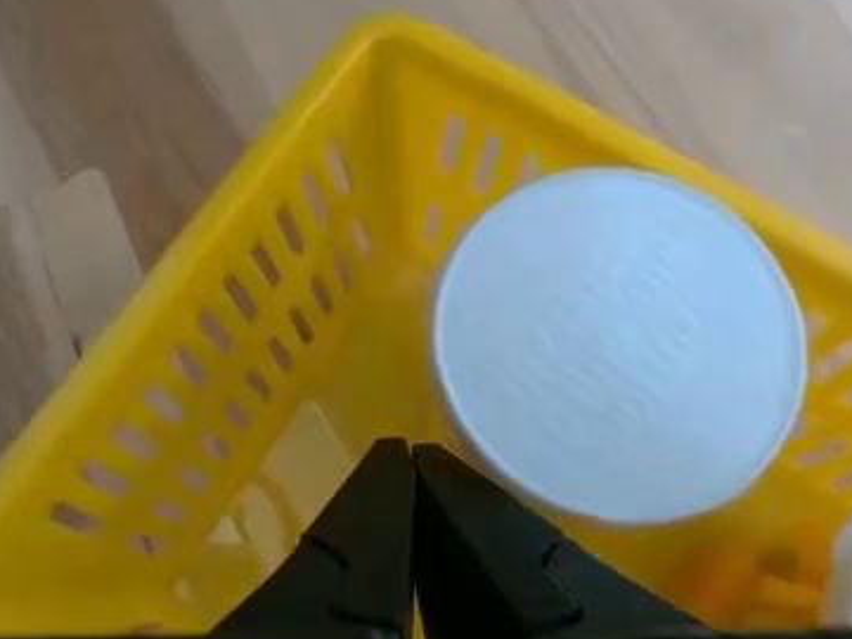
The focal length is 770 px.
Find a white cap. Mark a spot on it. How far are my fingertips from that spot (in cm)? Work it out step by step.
Where the fingertips would meet: pixel (422, 466), depth ≈ 10.9 cm
White cap: pixel (621, 344), depth ≈ 8.7 cm
Ahead = object depth - fingertip depth = 8.7 - 10.9 = -2.2 cm
Right of the fingertips ≈ 2.1 cm
Down from the fingertips ≈ -1.8 cm
Total distance = √(ahead² + right² + down²) = √((-2.2)² + 2.1² + (-1.8)²) = 3.5 cm
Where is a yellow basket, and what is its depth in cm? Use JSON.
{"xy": [199, 434], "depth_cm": 12.9}
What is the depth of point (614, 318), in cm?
8.8
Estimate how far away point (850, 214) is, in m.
0.17
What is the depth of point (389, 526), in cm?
7.8
